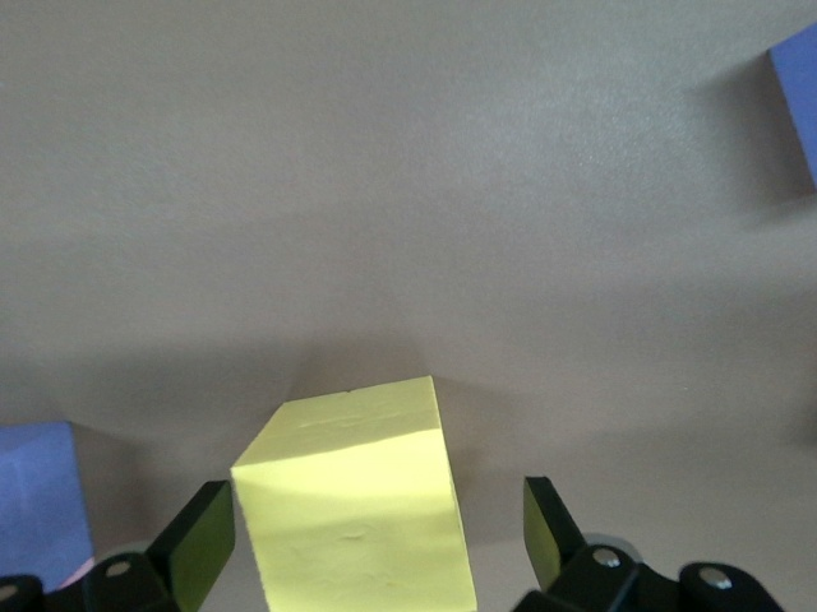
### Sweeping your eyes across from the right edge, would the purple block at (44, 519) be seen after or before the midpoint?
After

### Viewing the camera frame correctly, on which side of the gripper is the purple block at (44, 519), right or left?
Left

